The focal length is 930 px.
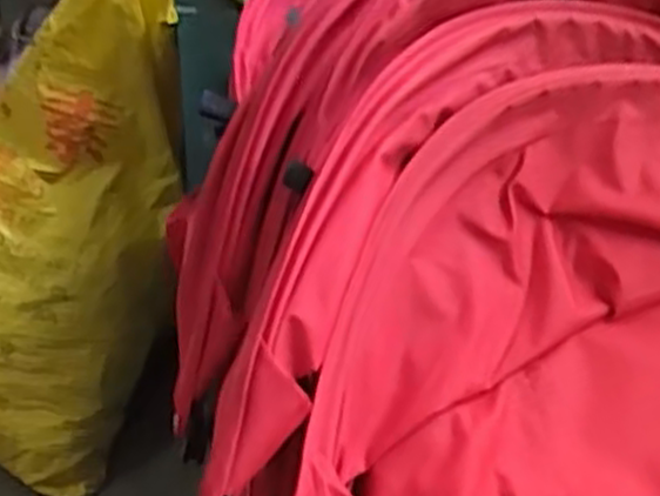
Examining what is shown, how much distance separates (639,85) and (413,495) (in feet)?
1.09

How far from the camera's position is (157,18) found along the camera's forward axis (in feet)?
4.37

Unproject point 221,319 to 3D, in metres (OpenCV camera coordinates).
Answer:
(-0.070, 0.046, 0.610)

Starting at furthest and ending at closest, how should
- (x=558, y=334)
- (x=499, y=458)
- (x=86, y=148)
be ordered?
(x=86, y=148), (x=558, y=334), (x=499, y=458)

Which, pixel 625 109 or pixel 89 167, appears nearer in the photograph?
pixel 625 109

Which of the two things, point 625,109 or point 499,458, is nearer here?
point 499,458

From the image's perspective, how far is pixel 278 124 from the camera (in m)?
0.64

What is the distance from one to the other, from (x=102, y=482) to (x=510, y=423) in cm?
114.9

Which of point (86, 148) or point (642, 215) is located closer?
point (642, 215)

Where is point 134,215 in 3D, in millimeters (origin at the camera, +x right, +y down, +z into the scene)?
(-312, -50, 1546)

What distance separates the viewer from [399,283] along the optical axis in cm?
58.7

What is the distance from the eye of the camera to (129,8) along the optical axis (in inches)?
52.32

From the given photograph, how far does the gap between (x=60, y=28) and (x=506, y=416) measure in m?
1.04

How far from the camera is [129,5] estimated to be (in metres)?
1.32

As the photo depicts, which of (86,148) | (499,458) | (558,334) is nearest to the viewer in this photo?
(499,458)

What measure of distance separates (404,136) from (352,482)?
21.9 centimetres

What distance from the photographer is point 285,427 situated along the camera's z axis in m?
0.52

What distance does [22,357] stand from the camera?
4.986ft

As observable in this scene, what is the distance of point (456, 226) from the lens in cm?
62.0

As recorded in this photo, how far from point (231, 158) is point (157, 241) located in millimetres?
955

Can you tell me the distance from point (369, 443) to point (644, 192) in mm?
264

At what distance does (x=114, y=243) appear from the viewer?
1.60 metres

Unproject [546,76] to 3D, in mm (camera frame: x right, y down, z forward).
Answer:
(149, -118, 639)
